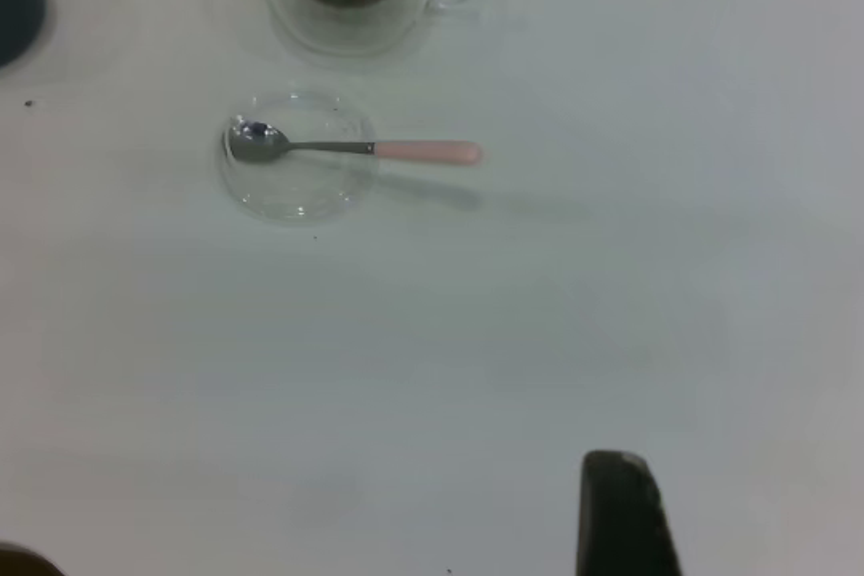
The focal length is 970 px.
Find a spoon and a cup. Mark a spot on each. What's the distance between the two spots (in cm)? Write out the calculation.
Spoon: at (255, 141), depth ≈ 54.1 cm
Cup: at (340, 8), depth ≈ 56.2 cm
Gap across the image ≈ 9.1 cm
Depth gap = 56.2 - 54.1 = 2.1 cm
Distance = √(gap across the image² + depth gap²) = √(9.1² + 2.1²) = 9.3 cm
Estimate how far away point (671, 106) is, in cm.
57.0
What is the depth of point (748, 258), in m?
0.526
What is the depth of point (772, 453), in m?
0.476
